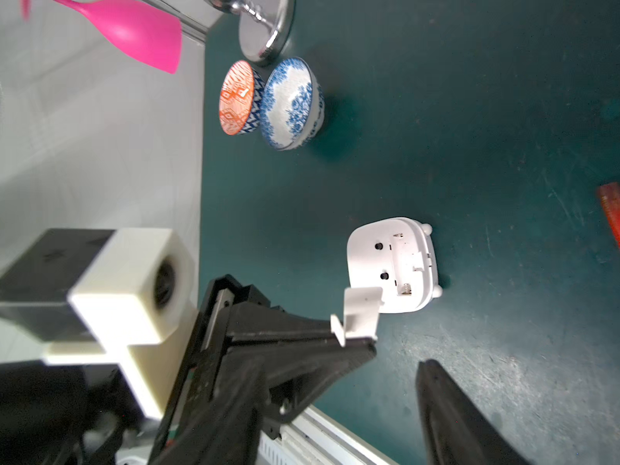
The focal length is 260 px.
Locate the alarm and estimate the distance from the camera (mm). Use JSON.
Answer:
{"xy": [390, 261], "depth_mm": 264}

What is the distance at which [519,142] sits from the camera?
0.715 feet

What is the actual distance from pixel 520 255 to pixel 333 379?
0.20 meters

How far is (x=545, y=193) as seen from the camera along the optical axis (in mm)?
204

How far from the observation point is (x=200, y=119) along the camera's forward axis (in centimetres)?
73.1

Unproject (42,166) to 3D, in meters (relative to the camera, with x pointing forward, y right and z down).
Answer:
(0.572, -0.533, -0.124)

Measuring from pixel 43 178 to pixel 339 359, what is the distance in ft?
2.39

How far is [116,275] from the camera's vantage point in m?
0.09

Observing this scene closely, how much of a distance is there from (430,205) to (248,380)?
0.25 meters

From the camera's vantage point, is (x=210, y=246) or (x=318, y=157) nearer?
(x=318, y=157)

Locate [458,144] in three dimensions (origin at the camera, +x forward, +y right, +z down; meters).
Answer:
(0.254, 0.153, -0.084)

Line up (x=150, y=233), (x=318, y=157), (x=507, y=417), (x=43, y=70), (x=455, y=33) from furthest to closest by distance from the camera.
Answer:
(x=43, y=70), (x=318, y=157), (x=455, y=33), (x=507, y=417), (x=150, y=233)

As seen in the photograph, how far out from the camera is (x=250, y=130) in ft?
1.50

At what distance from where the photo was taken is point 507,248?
22.1cm

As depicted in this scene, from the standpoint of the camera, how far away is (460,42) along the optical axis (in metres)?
0.26

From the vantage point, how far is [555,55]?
202 millimetres

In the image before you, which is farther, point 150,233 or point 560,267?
point 560,267
